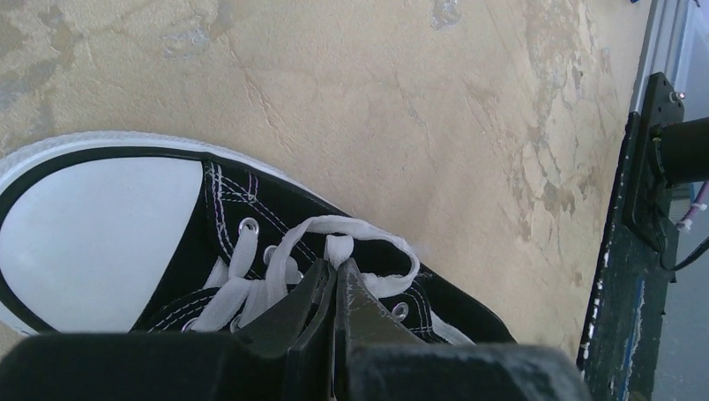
**Report the depth value at point [250, 197]. I need it in millimetres.**
Roughly 145 millimeters.

**Depth estimate for point [270, 256], please. I need it in millimetres.**
Roughly 146 millimeters.

**Is point [429, 140] at less than 200 millimeters from the camera?**
Nope.

